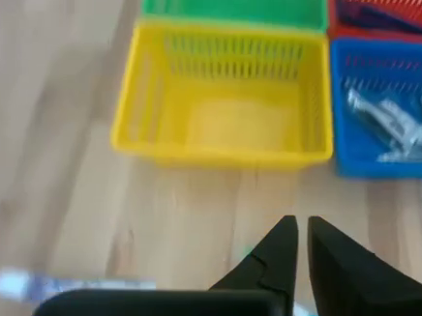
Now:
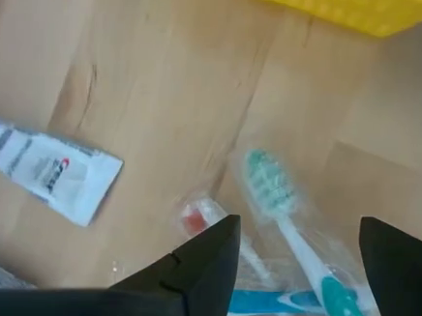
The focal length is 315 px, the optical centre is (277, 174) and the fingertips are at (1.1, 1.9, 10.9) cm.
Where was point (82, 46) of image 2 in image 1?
[121, 220]
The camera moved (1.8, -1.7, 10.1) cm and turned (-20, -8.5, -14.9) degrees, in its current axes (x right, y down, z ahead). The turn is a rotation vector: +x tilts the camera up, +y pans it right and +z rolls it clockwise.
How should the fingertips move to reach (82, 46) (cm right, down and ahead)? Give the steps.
In image 1: (121, 220)
Lens distortion: small
Corrected for the turn = (121, 220) rotated by (20, 8.5, 14.9) degrees = (180, 75)
Shift in x = 180 - 82 = 98 px
Pixels from centre = 180 - 277 = -97 px
Depth = (focal length × move right - pixels from centre × move ahead) / shift = (315 × 1.8 - (-97) × 10.1) / 98 = (567 - (-979.7)) / 98 = 1546.7 / 98 = 15.8 cm
Right of the camera = (x - centre x) × depth / focal length = (82 - 277) × 15.8 / 315 = -9.8 cm
Down from the camera = (y - centre y) × depth / focal length = (46 - 174) × 15.8 / 315 = -6.4 cm
Offset = (right, down, depth) - fingertips = (-9.8, -6.4, 15.8) - (1.1, 1.9, 10.9) = (-10.9, -8.3, 4.9) cm
Between the fingers? no
